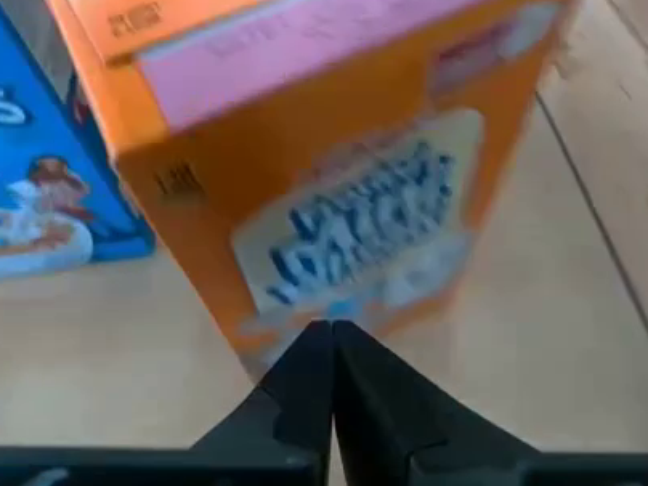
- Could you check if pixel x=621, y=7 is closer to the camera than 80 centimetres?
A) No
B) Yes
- B
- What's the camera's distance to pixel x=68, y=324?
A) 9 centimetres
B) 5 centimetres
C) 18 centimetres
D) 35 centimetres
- C
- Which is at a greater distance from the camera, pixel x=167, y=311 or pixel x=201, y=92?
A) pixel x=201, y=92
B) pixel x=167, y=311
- B
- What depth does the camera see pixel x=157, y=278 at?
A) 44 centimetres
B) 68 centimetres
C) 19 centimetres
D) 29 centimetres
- C
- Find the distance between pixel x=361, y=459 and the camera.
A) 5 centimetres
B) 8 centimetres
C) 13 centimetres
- B
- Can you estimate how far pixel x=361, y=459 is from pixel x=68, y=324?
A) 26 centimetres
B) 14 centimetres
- B
